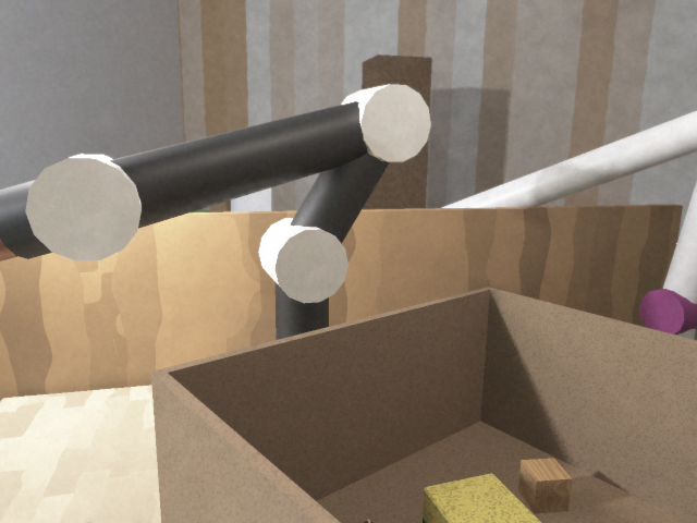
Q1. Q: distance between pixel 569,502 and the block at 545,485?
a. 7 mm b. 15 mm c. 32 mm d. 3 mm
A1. c.

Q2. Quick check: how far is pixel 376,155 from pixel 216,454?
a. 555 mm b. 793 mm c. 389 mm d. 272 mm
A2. c.

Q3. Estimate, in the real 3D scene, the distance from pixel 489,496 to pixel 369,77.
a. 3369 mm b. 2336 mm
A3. b.

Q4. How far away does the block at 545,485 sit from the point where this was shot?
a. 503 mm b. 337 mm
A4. a.

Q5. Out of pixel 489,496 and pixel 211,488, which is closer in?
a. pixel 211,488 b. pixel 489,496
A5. a.

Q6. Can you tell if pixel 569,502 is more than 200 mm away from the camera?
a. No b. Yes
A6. b.

